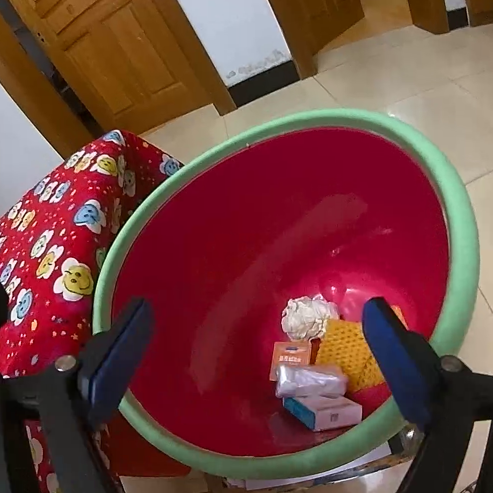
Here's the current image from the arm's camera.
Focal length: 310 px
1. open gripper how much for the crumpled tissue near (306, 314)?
2.8 in.
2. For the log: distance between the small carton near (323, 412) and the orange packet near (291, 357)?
3.7 in.
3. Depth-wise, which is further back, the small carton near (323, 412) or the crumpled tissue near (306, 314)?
The crumpled tissue.
